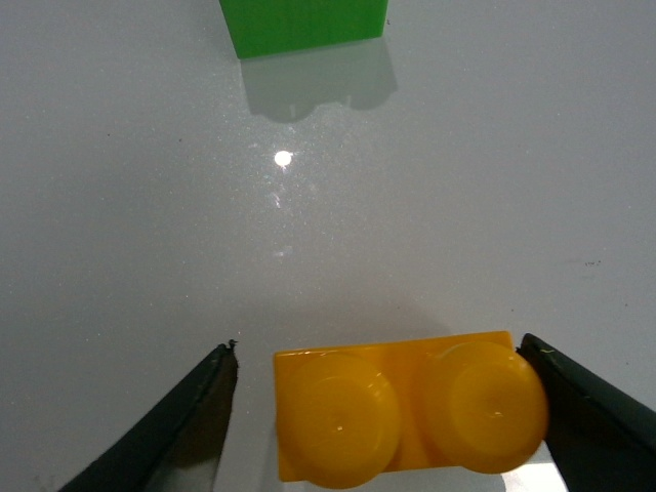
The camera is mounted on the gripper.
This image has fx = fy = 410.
- Would you say the yellow block at <405, 405> or the surface at <251, 136> is farther from the camera?
- As for the yellow block at <405, 405> and the surface at <251, 136>, the farther away is the surface at <251, 136>.
- Work out how far the surface at <86, 173> is from the yellow block at <405, 405>. Use centimetres.
- The surface at <86, 173> and the yellow block at <405, 405> sit about 14.9cm from each other.
- closest to cam between the surface at <593, 216> and the surface at <440, 397>?
- From the camera's viewpoint, the closer of the surface at <593, 216> and the surface at <440, 397> is the surface at <440, 397>.
- what is distance of the surface at <494, 269> to the camera
Use centimetres.
- Looking through the camera, the surface at <494, 269> is about 15.1cm away.
- Tell me the distance from the camera to the surface at <83, 52>. Use centimetres.
- Relative to the camera, the surface at <83, 52> sits at a depth of 17.7cm.
- How far is the surface at <77, 58> from where the picture was taken? Use centimetres.
- From the viewpoint of this photo, the surface at <77, 58> is 17.7cm away.
- Camera distance of the surface at <86, 173>? Use centimetres.
- The surface at <86, 173> sits 16.2cm from the camera.
